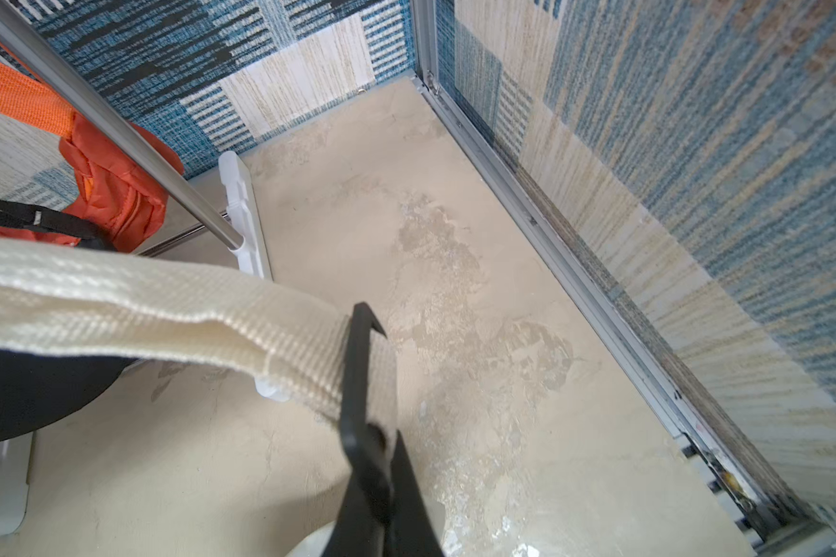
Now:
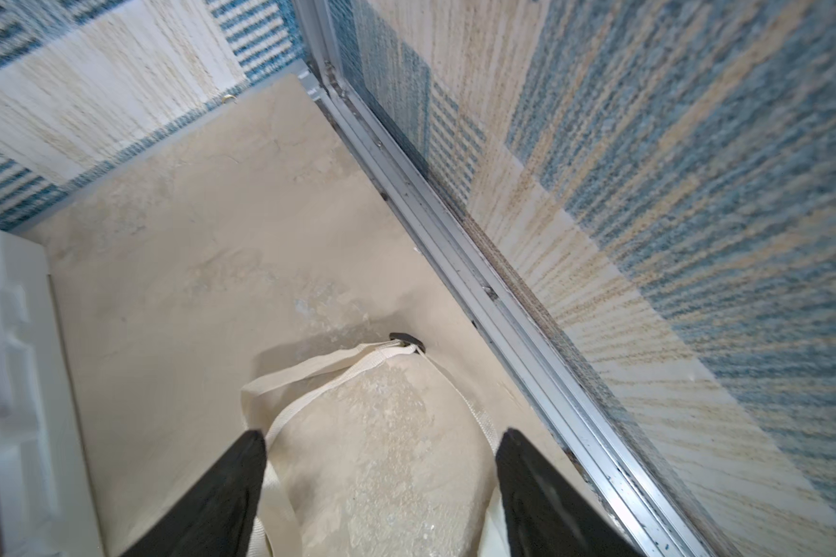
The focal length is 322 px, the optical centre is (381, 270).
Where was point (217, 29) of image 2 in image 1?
[366, 46]
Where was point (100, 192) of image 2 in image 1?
[282, 141]
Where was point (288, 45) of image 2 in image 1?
[405, 59]
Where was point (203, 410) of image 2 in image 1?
[340, 259]
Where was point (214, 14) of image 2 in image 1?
[366, 36]
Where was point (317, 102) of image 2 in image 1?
[421, 94]
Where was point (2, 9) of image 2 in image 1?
[267, 30]
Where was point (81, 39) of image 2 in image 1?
[296, 48]
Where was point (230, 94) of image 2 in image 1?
[362, 88]
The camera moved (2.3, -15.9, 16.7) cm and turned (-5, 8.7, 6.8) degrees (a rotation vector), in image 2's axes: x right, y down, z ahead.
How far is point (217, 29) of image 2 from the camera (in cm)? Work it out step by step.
In image 1: (366, 46)
Lens distortion: small, but non-square pixels can throw off triangulation
Depth ≈ 34.7 cm
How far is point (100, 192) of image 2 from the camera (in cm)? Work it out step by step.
In image 1: (282, 141)
Lens distortion: small
With the camera's turn undone = (282, 141) rotated by (5, -8.7, -6.8) degrees = (202, 114)
Parallax in x = 202 - 100 = 102 px
Pixels from centre = 202 - 381 = -179 px
Depth = (focal length · move right - pixels from centre · move ahead) / parallax = (322 · 2.3 - (-179) · 16.7) / 102 = (740.6 - (-2989.3)) / 102 = 3729.9 / 102 = 36.6 cm
